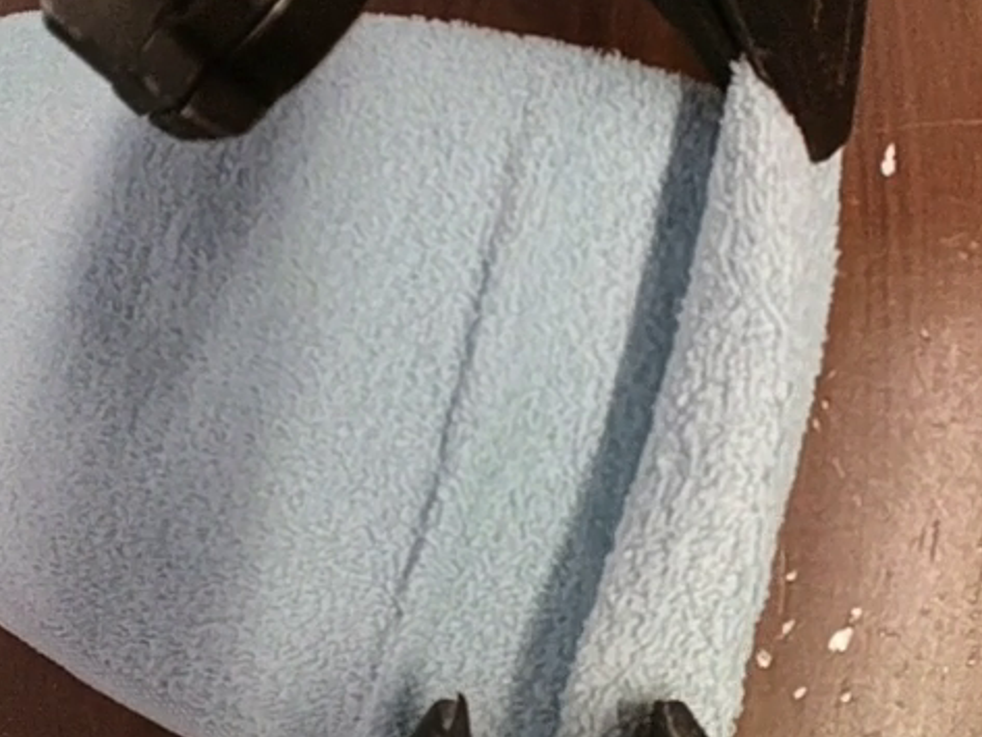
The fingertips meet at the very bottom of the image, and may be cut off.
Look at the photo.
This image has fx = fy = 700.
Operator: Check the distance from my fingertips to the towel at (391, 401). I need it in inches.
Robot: 2.5
